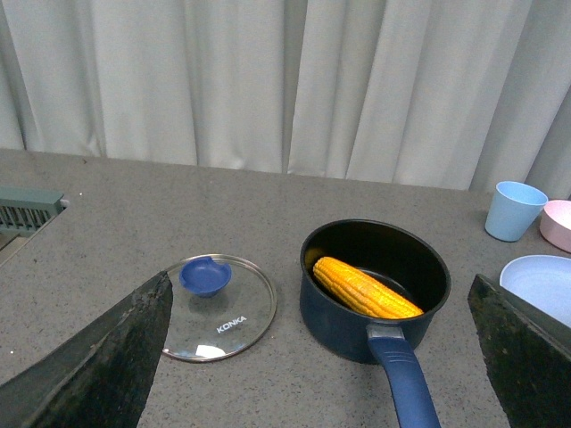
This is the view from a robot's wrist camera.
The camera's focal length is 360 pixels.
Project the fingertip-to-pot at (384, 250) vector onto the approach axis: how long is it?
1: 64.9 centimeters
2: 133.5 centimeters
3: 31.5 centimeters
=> 3
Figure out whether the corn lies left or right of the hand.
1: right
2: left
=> 1
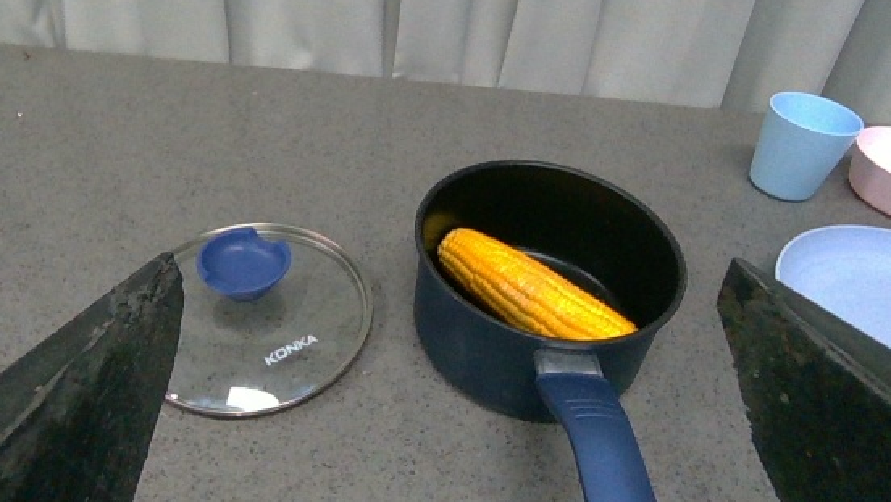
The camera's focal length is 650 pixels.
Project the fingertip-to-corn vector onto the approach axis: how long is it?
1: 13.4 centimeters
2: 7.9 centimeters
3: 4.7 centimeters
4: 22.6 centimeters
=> 4
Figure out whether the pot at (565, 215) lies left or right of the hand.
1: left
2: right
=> 2
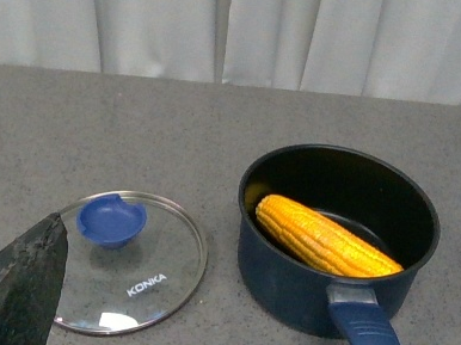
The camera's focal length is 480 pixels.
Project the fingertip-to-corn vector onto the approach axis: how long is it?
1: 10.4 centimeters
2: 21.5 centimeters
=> 2
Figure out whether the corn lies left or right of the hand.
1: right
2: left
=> 1
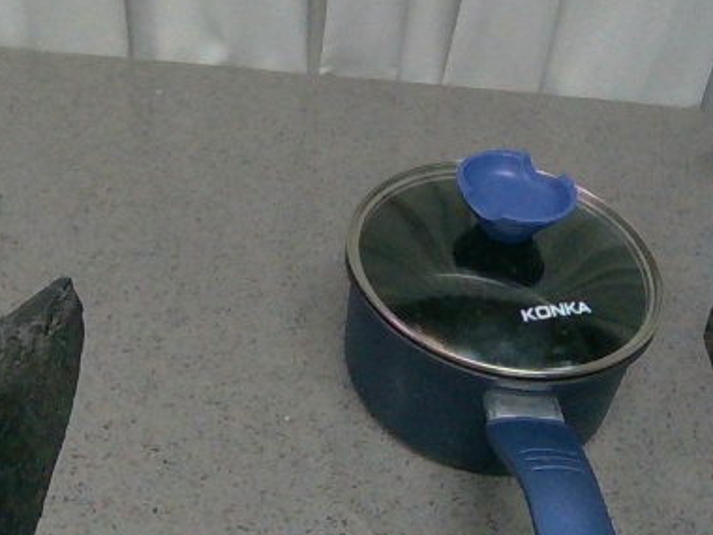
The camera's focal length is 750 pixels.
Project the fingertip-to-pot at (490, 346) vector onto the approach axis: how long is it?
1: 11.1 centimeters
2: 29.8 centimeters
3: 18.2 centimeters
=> 3
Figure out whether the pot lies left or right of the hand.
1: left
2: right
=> 2
